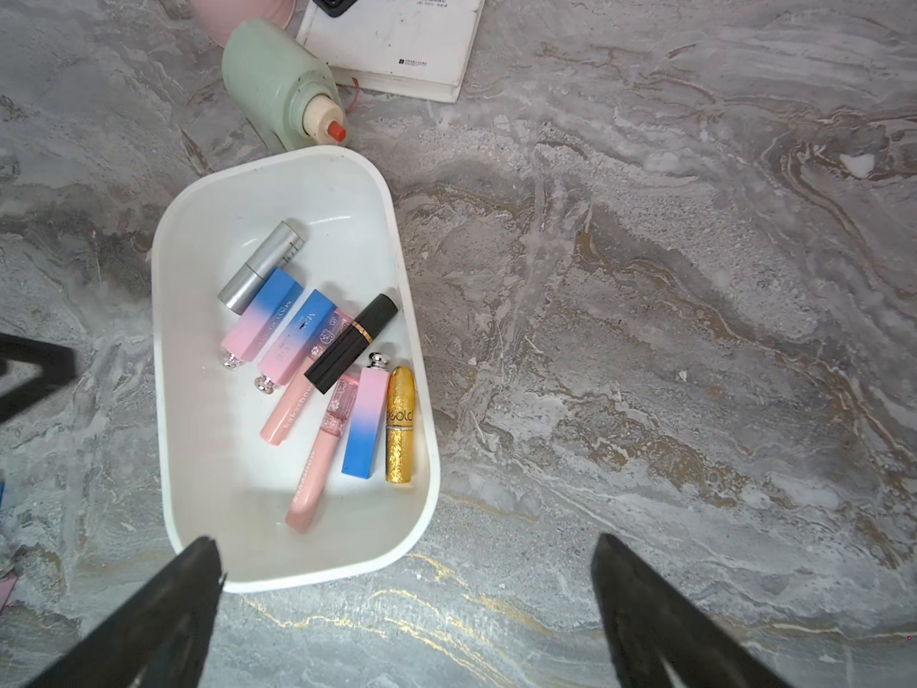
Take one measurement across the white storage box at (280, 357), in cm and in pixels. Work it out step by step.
Physical size ≈ 24.8 cm
Opposite edges: (249, 163), (316, 582)
Apparent size = √((316 − 249)² + (582 − 163)²) = 424 px
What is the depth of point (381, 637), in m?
0.262
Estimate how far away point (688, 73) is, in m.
0.307
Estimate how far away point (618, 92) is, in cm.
31.2
